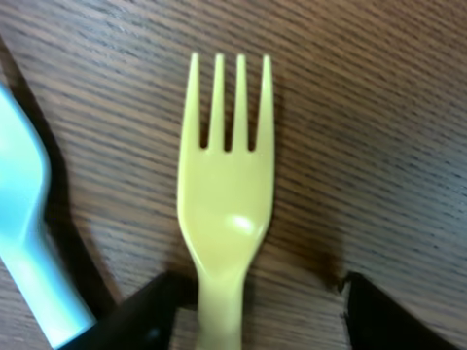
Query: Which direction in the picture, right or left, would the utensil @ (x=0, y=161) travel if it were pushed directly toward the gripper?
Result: right
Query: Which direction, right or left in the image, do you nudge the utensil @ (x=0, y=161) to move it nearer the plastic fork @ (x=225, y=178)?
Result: right
